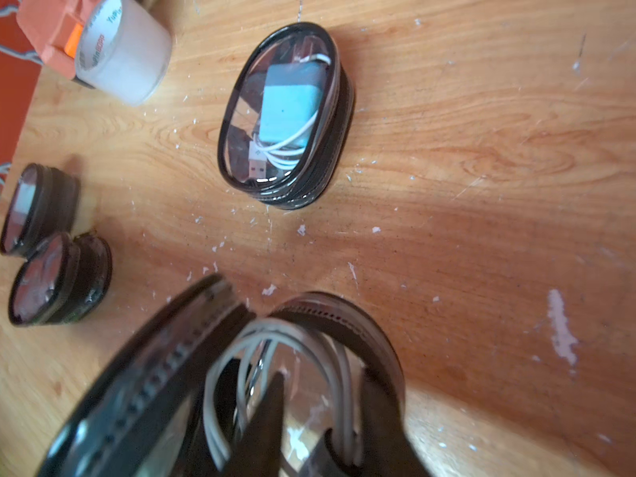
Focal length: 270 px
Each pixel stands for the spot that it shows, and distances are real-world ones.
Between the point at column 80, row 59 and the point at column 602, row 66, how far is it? approx. 44 cm
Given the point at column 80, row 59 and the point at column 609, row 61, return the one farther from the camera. the point at column 80, row 59
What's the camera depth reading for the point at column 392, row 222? approx. 15 cm
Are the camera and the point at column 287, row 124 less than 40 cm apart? yes
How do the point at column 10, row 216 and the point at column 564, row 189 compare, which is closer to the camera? the point at column 564, row 189
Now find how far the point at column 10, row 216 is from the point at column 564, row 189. approx. 51 cm
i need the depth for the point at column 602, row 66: approx. 12 cm
